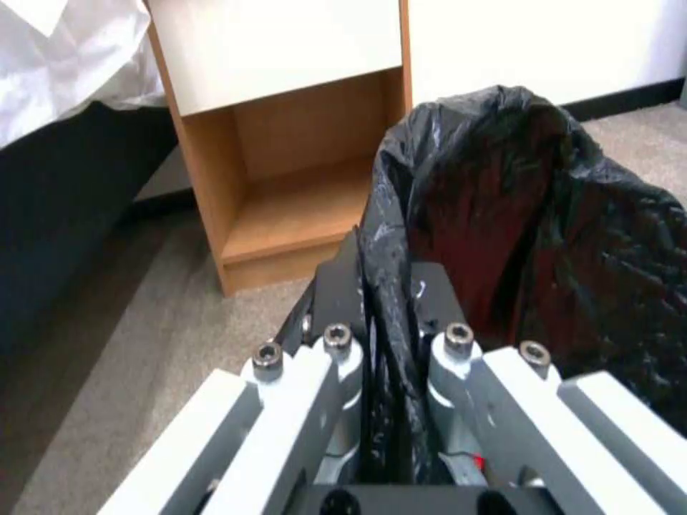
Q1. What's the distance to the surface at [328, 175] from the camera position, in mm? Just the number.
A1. 887

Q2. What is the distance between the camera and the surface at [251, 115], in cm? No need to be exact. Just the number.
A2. 89

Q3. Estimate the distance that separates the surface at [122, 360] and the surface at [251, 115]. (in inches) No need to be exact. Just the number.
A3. 20

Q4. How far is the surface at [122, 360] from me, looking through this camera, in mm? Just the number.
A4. 638

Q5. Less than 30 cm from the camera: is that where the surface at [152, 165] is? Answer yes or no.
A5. No

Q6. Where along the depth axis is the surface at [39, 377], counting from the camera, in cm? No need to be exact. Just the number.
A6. 64

